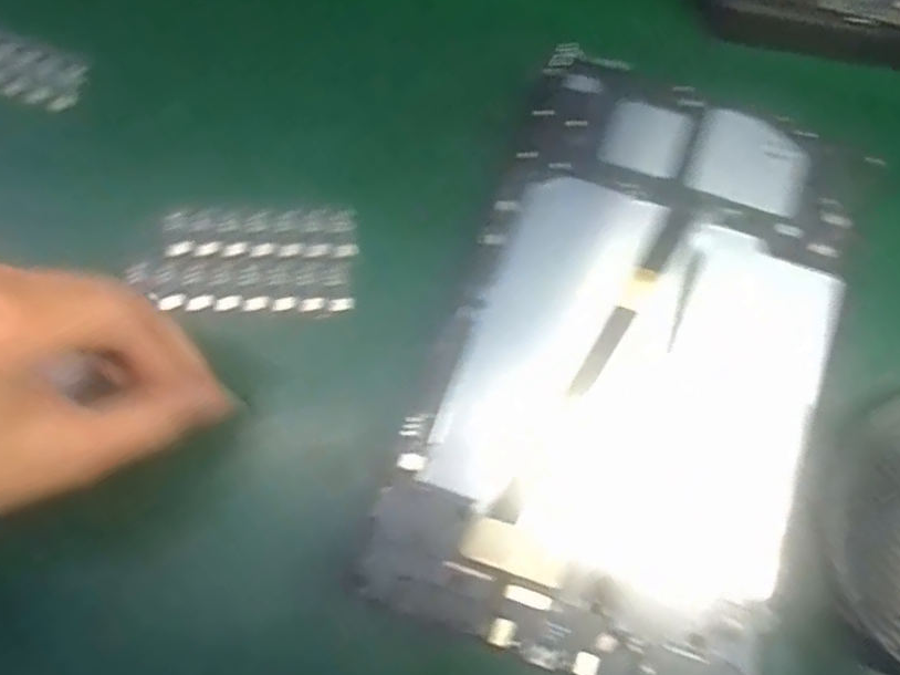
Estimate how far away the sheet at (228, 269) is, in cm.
31.9
